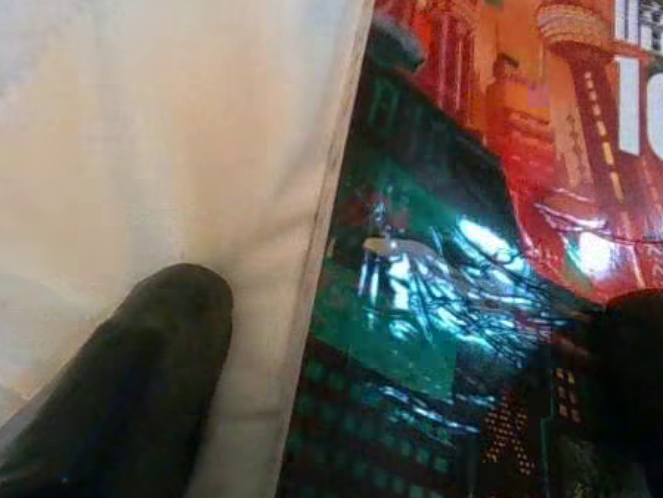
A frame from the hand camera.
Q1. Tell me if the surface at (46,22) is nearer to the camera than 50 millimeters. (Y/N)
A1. N

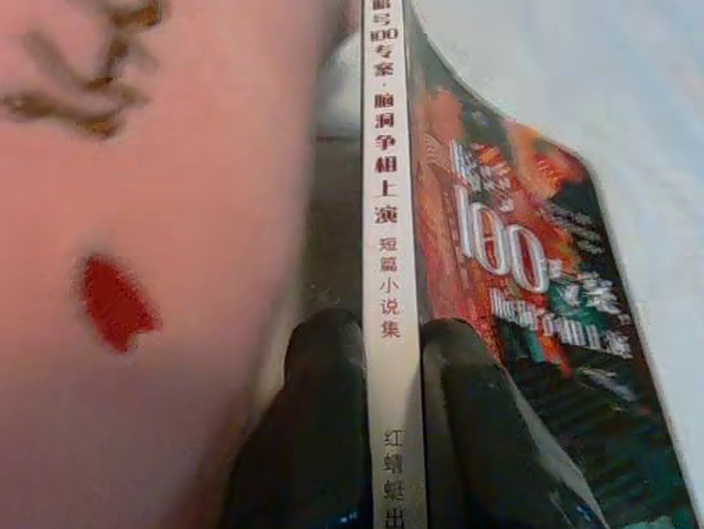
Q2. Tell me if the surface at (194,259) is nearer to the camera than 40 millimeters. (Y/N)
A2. N

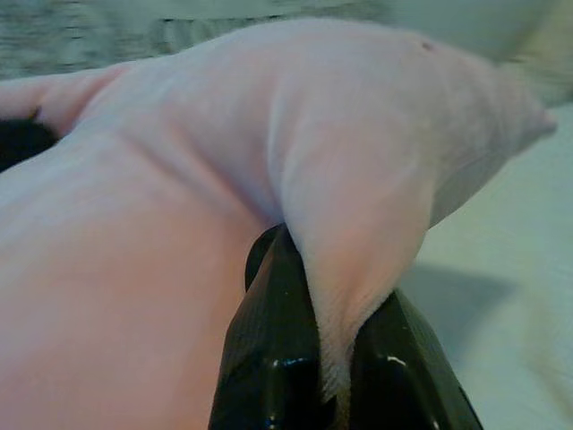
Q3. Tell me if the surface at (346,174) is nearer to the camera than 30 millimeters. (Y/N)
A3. N

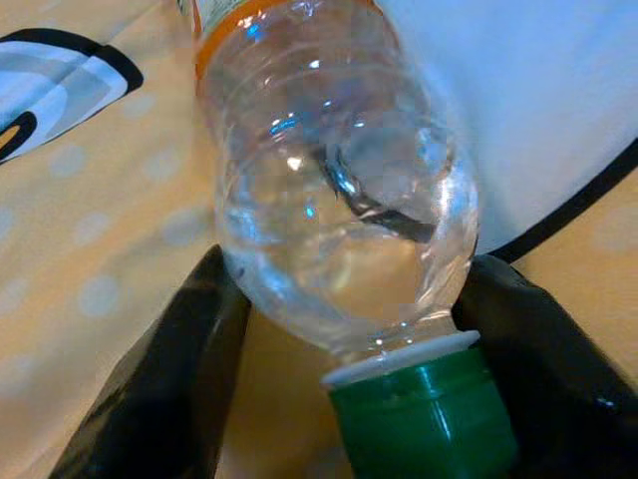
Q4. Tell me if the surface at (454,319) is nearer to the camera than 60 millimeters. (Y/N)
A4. N

